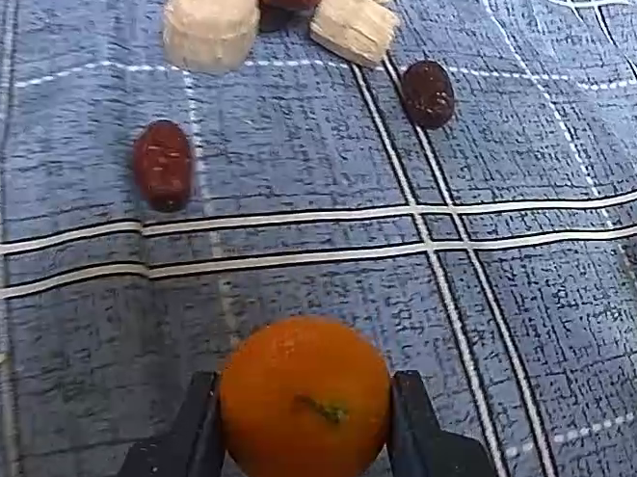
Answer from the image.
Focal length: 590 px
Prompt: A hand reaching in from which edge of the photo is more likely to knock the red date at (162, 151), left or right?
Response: left

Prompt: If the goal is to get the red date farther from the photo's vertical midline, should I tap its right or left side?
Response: right

